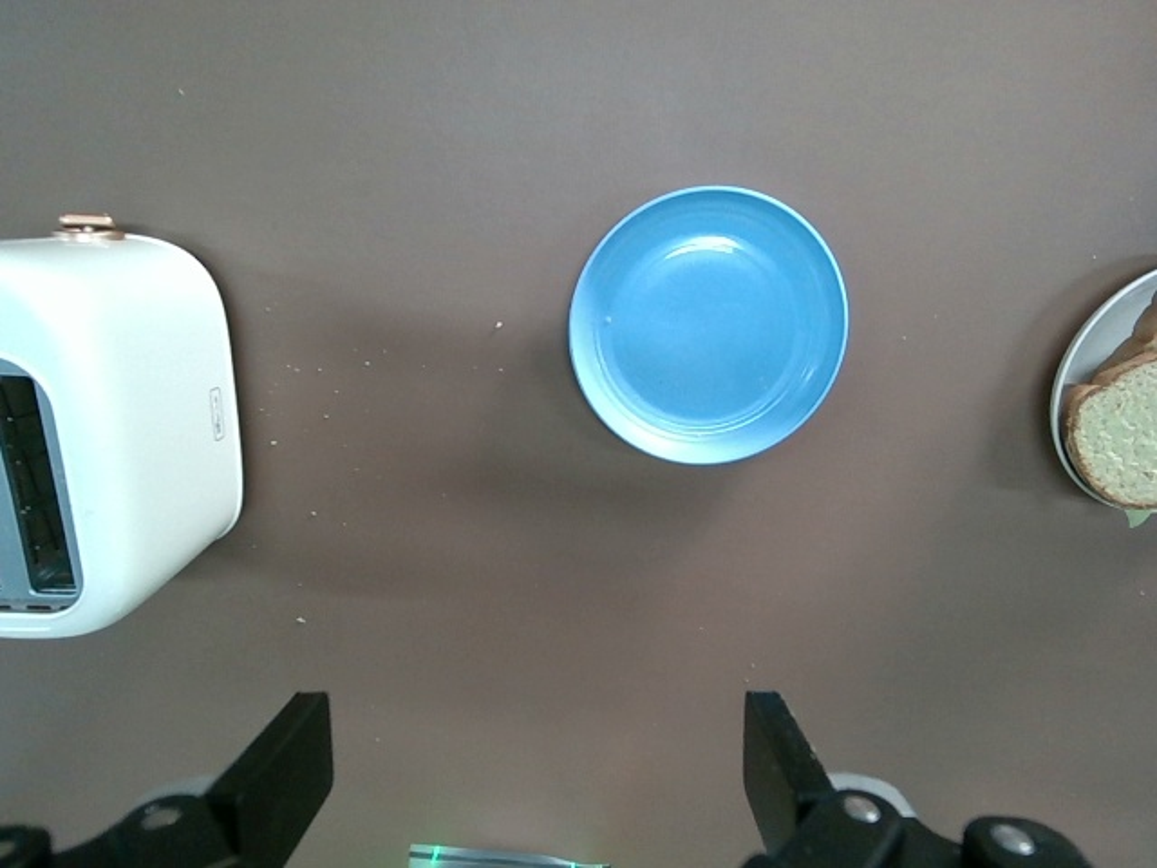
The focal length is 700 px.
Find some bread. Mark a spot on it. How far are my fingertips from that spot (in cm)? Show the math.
Where the fingertips would meet: pixel (540, 706), depth: about 16.4 cm
Bread: pixel (1110, 415), depth: about 52.0 cm
Forward = object depth - fingertip depth = 52.0 - 16.4 = 35.6 cm
Right of the fingertips: about 40.5 cm
Down from the fingertips: about -8.2 cm
Distance = sqrt(forward^2 + right^2 + down^2) = sqrt(35.6^2 + 40.5^2 + (-8.2)^2) = 54.5 cm
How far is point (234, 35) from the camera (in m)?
0.453
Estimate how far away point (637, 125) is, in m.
0.476
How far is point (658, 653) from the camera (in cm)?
60.5
